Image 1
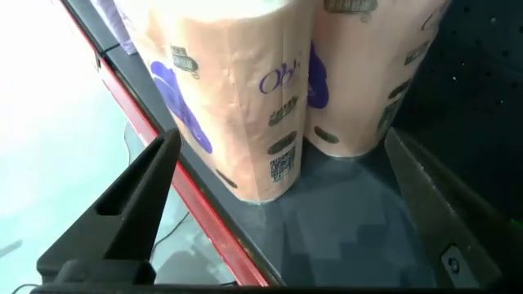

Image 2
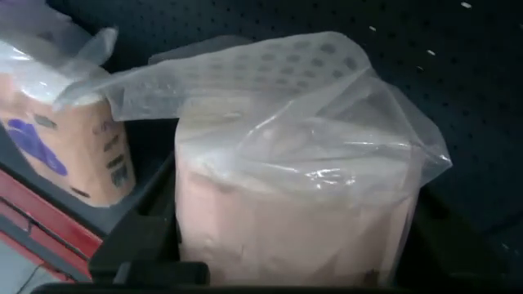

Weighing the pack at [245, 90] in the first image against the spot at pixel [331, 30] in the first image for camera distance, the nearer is the pack at [245, 90] in the first image.
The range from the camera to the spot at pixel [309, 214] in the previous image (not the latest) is 10.2 inches.
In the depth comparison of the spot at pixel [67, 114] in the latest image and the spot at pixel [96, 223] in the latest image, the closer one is the spot at pixel [67, 114] in the latest image.
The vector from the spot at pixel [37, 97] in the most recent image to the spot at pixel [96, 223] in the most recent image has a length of 8.0 inches.
